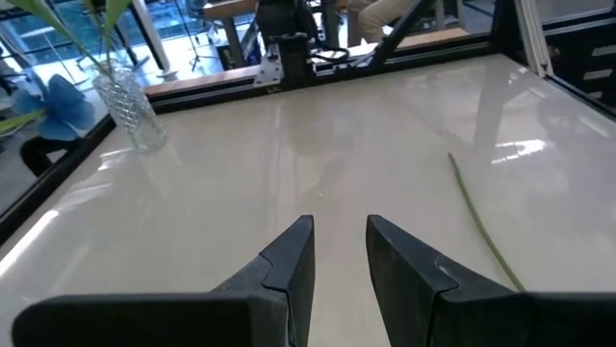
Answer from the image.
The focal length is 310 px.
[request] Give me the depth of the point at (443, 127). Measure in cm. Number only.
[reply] 39.2
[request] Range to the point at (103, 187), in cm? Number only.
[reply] 42.5
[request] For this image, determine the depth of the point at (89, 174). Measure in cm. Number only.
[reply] 45.8
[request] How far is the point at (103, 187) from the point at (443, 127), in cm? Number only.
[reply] 45.9
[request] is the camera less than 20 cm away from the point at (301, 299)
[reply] Yep.
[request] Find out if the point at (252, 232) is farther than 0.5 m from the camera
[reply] Nope.
